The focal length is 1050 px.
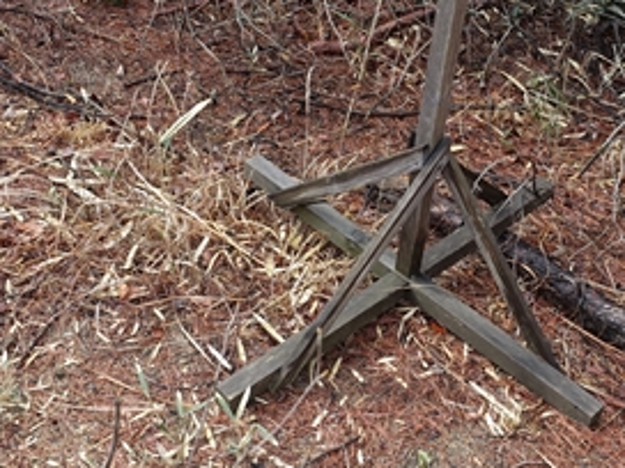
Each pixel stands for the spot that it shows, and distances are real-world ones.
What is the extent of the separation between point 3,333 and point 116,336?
0.26m

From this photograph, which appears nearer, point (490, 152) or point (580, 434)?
point (580, 434)

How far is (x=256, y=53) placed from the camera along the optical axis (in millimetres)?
3494

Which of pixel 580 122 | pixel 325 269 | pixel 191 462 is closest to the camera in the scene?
pixel 191 462

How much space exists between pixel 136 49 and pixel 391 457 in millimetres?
1776

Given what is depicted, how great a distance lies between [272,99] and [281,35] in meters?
0.34

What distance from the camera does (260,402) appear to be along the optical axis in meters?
2.49

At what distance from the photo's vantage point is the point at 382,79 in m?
3.51

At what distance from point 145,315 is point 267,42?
4.04 feet

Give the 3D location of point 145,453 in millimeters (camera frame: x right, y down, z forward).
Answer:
(-358, 474, 2381)

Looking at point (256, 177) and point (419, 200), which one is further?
point (256, 177)

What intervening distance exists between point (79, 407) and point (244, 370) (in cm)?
38

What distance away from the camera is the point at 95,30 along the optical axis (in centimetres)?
360

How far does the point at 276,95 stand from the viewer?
11.1ft

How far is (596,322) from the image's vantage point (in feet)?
8.68

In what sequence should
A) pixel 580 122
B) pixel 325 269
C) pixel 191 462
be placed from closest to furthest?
pixel 191 462 < pixel 325 269 < pixel 580 122

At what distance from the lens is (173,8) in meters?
3.71

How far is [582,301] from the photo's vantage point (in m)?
2.67

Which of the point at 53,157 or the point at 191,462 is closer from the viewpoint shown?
the point at 191,462

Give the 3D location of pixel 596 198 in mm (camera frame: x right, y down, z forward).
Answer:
(841, -104, 3059)

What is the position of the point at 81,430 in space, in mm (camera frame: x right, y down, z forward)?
(-507, 431, 2431)

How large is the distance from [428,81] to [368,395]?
754 millimetres

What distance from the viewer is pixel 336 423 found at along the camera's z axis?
8.06 feet
